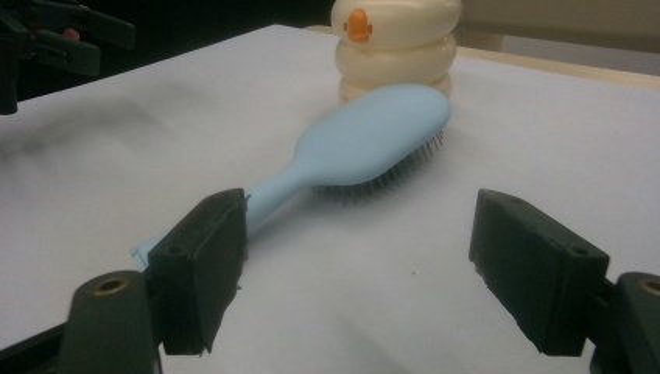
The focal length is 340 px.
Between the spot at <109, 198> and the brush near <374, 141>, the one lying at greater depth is the spot at <109, 198>.
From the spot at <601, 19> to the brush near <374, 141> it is 159.3 centimetres.
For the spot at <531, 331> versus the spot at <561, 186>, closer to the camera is the spot at <531, 331>.
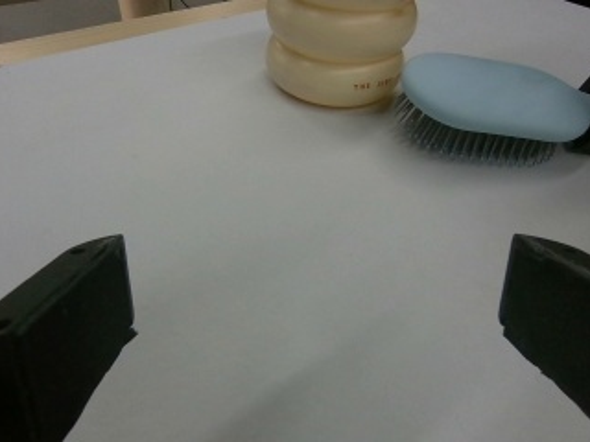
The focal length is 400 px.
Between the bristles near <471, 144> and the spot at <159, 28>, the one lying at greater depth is the spot at <159, 28>.
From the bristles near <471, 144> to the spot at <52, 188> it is 25.2 centimetres.
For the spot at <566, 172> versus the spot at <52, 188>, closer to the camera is the spot at <52, 188>.
